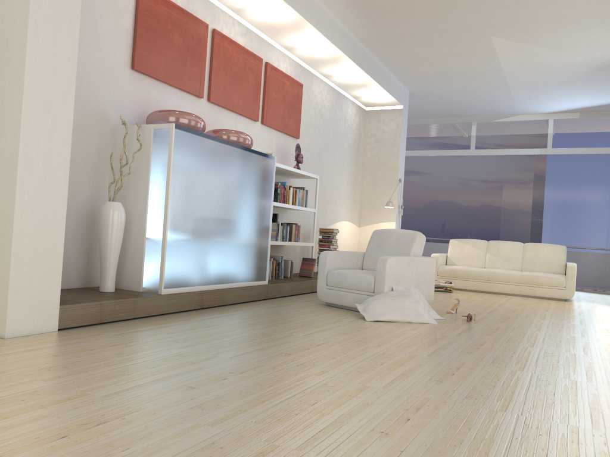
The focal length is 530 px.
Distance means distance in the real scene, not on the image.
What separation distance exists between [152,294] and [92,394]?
2.08 meters

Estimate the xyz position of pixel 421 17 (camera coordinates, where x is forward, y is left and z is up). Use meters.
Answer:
(6.70, -1.48, 2.68)

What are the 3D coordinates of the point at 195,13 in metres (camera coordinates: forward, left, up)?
(5.49, 1.14, 2.23)

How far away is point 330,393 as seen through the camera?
2419 mm

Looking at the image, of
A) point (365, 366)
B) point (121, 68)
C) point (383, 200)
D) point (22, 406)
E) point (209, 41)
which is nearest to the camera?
point (22, 406)

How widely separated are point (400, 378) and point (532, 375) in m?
0.83

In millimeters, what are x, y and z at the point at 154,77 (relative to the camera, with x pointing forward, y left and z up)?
(4962, 1413, 1424)

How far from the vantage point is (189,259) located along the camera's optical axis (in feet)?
15.0

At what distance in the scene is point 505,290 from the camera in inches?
324

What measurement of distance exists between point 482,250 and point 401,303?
4723 millimetres

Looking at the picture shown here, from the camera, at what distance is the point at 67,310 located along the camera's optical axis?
3.43 meters

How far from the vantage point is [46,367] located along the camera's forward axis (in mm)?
2532

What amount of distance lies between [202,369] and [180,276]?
187 cm

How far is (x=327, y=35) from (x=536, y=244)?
4.88 meters

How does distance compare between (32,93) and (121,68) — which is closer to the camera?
(32,93)

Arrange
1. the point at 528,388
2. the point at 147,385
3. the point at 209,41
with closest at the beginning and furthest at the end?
the point at 147,385 → the point at 528,388 → the point at 209,41

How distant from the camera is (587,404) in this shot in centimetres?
251

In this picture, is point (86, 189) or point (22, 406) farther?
point (86, 189)

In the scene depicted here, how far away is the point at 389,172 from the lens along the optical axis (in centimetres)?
976

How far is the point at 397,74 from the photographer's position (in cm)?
904

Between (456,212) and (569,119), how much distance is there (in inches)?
251

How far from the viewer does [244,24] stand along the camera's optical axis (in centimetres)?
629

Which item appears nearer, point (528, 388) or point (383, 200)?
point (528, 388)
